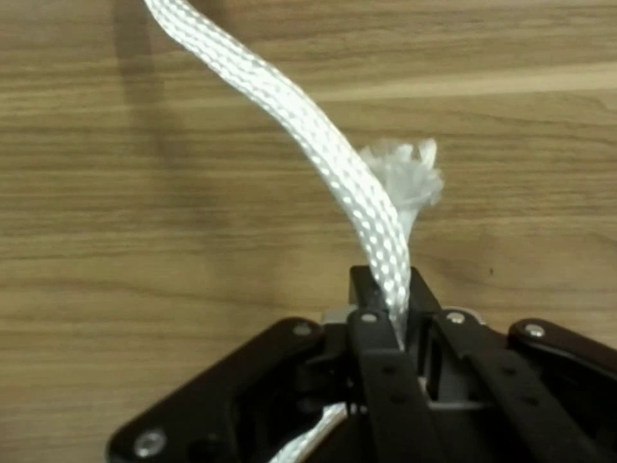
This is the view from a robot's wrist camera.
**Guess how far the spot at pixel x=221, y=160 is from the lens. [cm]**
24.0cm

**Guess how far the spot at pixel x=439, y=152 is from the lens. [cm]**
24.4cm

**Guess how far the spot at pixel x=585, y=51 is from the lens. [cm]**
23.3cm

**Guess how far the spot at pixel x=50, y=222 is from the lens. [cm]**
24.4cm

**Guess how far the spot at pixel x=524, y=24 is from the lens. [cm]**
22.8cm

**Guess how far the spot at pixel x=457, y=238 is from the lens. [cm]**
25.8cm

